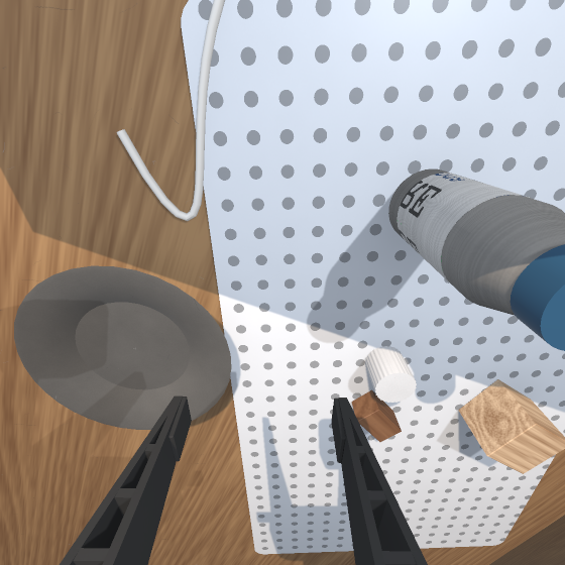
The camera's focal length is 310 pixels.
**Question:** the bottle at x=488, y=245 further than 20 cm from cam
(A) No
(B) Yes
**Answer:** (A) No

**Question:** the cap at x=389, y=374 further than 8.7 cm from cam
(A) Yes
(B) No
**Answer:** (A) Yes

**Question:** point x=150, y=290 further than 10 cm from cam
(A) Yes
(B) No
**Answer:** (A) Yes

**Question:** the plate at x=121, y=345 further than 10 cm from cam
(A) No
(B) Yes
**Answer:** (B) Yes

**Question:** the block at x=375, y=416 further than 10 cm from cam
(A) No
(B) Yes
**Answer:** (B) Yes

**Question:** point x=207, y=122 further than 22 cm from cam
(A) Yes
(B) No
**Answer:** (B) No

